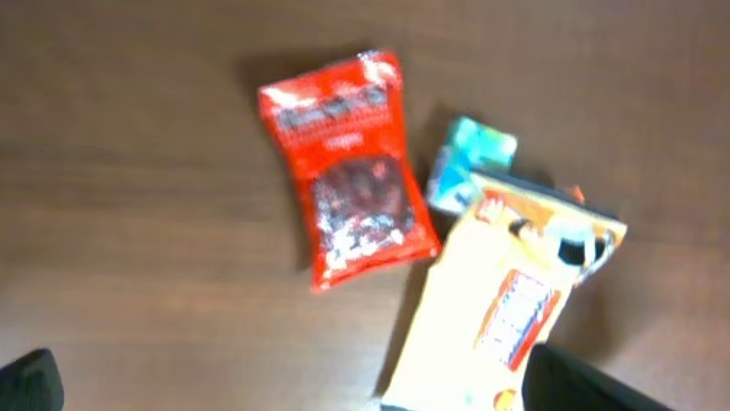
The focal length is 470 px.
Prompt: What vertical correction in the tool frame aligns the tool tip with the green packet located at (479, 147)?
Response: Move 5.4 centimetres down.

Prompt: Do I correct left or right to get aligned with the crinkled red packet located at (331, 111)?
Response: right

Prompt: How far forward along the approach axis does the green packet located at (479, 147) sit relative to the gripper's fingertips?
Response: It's 29.5 centimetres.

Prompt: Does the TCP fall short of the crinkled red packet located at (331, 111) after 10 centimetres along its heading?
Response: Yep

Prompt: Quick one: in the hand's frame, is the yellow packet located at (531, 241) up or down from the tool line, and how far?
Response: The gripper should go 11.2 centimetres down.

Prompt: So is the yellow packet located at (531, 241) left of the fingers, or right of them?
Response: Right for the yellow packet located at (531, 241).

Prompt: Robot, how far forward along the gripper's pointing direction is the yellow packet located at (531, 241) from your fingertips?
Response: Around 24.2 centimetres to go.

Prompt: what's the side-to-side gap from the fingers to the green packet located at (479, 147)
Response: 15.0 centimetres right, more or less.

